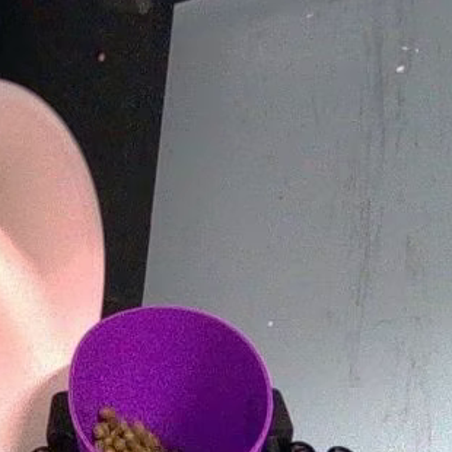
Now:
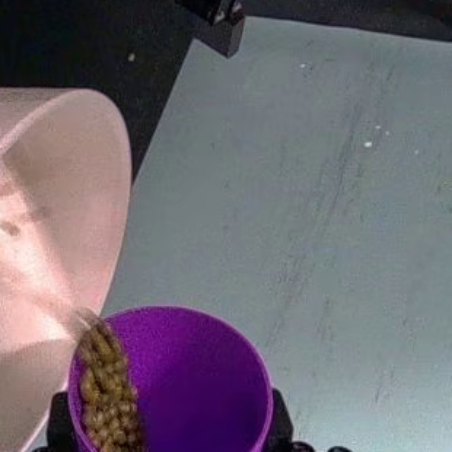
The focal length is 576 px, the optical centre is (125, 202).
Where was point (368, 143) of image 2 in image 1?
[400, 68]
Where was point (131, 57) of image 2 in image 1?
[102, 57]
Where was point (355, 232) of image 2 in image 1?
[414, 161]
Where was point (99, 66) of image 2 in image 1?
[68, 73]
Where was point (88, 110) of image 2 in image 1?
out of view
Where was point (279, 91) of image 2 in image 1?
[293, 47]
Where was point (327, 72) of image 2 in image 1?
[336, 12]
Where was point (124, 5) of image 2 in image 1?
[74, 9]
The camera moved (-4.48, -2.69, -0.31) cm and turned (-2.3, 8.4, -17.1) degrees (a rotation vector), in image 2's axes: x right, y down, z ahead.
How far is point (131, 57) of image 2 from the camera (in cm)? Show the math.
Same point in image 1: (102, 57)
Lens distortion: small
Corrected for the turn = (102, 57) rotated by (2.3, -8.4, 17.1) degrees = (65, 18)
Disparity in x = 65 − 131 = -66 px
Pixels from centre = 65 − 125 = -60 px
Depth = (focal length × move right − pixels from centre × move ahead) ÷ disparity = (576 × (-4.48) − (-60) × (-0.31)) ÷ (-66) = (-2580.48 − 18.6) ÷ (-66) = -2599.08 ÷ (-66) = 39.4 cm
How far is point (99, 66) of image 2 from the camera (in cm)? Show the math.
Same point in image 1: (68, 73)
Lens distortion: small
Corrected for the turn = (68, 73) rotated by (2.3, -8.4, 17.1) degrees = (27, 22)
Disparity in x = 27 − 99 = -72 px
Pixels from centre = 27 − 125 = -98 px
Depth = (focal length × move right − pixels from centre × move ahead) ÷ disparity = (576 × (-4.48) − (-98) × (-0.31)) ÷ (-72) = (-2580.48 − 30.38) ÷ (-72) = -2610.86 ÷ (-72) = 36.3 cm
